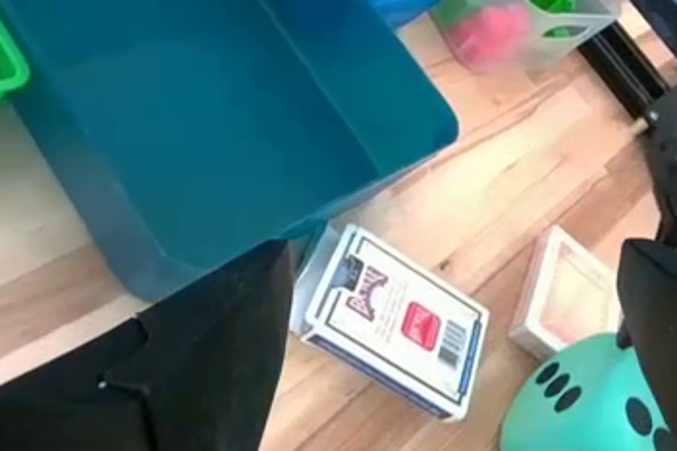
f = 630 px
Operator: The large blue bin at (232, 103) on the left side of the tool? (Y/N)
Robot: Y
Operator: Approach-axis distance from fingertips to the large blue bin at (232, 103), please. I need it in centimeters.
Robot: 25.2
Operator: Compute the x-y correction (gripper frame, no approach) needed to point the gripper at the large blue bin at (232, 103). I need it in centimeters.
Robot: left by 11.3; down by 3.6
